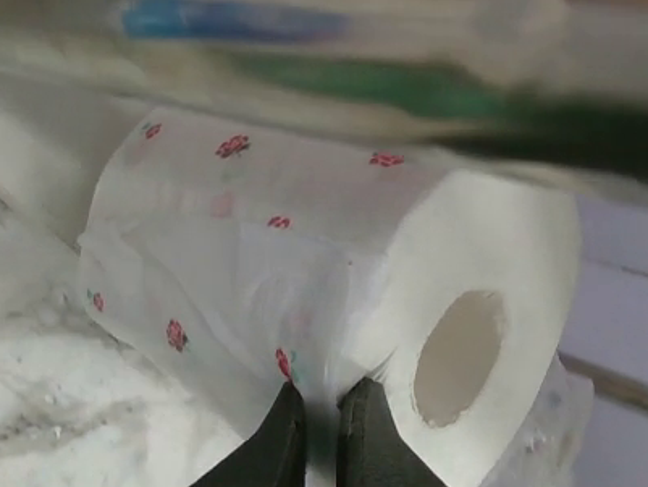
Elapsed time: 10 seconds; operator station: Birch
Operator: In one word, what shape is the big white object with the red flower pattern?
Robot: Cylinder
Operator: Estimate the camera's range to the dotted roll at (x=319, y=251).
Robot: Approx. 128 millimeters.
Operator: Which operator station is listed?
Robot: Birch
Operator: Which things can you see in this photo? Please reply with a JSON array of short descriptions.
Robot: ["white paper roll in flower-print wrapping", "dark gripper fingers", "blurry object with blue and green markings", "white and grey surface"]
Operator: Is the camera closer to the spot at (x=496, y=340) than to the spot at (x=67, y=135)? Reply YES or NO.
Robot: YES.
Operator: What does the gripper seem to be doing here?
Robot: Grasping a wrapped paper roll
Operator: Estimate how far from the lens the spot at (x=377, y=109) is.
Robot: Approx. 80 millimeters.
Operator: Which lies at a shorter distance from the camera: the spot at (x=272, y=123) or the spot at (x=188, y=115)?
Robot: The spot at (x=272, y=123).
